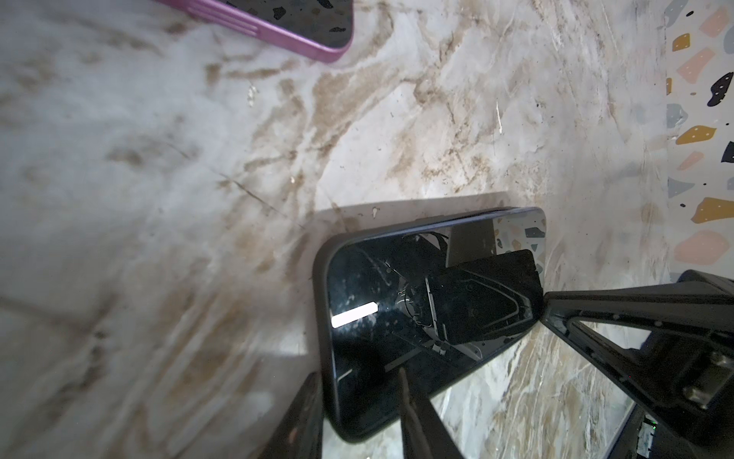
the dark case near [322, 318] camera distance: 0.091 m
pixel [187, 415] depth estimate: 0.076 m
range the dark case near [322, 318] to pixel [187, 415]: 0.046 m
camera distance difference pixel [592, 265] vs pixel [329, 158]: 0.146 m
pixel [659, 421] range from camera: 0.133 m
pixel [254, 311] z-depth: 0.086 m
pixel [304, 336] ↔ pixel [329, 158] distance: 0.063 m
